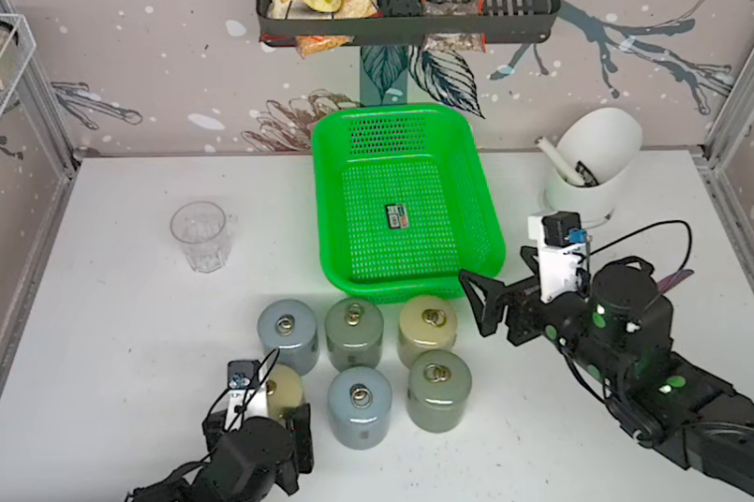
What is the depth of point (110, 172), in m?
1.231
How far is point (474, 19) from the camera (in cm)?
92.4
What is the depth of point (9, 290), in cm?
110.6
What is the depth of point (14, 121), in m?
1.129
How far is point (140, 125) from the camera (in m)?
1.230
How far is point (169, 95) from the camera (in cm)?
118.1
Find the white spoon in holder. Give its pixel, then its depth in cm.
(583, 172), 113.5 cm
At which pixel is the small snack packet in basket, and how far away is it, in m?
(450, 39), 0.905 m
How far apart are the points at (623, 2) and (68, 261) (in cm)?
97.5
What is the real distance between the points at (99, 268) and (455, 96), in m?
0.667
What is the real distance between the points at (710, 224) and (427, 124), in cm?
50.1
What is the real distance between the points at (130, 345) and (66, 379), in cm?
9.7
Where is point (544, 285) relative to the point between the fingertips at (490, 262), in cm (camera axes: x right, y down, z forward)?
3.7, 1.6, -10.0
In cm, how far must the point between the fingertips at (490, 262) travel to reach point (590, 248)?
15.6
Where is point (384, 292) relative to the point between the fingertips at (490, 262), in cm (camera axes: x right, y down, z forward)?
-12.0, 5.1, 12.7
